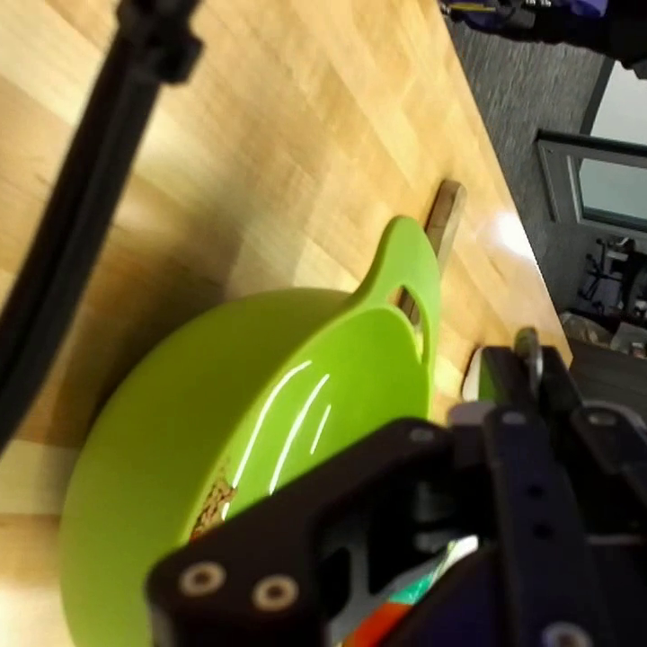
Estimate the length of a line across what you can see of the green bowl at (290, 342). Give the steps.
Actual size ~ 19.2 cm
Edges: (61, 570), (436, 263)
Apparent size = sqrt((436 - 61)**2 + (570 - 263)**2) = 485 px
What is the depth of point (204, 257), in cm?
28.8
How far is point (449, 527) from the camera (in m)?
0.125
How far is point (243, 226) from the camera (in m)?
0.307
